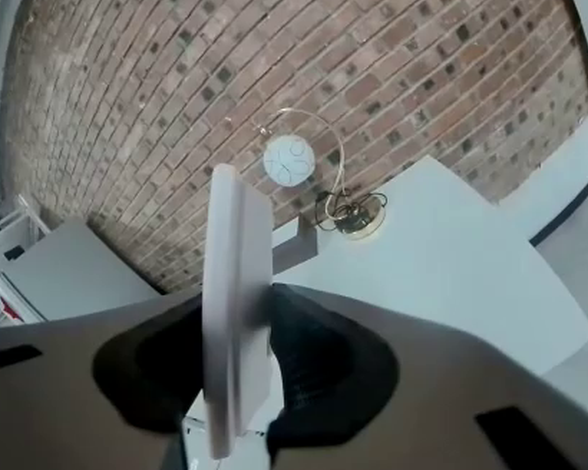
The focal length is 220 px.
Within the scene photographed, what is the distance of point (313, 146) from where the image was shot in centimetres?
62.6

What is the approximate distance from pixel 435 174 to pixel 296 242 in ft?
1.443

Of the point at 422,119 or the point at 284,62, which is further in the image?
the point at 422,119

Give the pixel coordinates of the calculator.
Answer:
(237,287)

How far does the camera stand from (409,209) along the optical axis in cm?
55.3

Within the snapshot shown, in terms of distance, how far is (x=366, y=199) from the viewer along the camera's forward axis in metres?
0.652

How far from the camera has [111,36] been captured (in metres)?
0.363

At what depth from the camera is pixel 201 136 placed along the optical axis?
2.012ft

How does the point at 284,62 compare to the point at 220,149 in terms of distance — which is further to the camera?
the point at 220,149

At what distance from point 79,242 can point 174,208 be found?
60.5 cm

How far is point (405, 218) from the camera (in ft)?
1.792

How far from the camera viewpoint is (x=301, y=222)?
715 mm

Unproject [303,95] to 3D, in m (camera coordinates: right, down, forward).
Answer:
(0.039, -0.385, 0.527)

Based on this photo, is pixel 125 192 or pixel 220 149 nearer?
pixel 220 149

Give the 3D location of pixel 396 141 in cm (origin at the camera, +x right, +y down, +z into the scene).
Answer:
(32.0, -26.6, 60.1)

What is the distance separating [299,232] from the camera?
2.170 feet

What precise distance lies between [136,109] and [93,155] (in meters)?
0.374

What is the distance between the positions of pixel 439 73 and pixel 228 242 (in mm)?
738
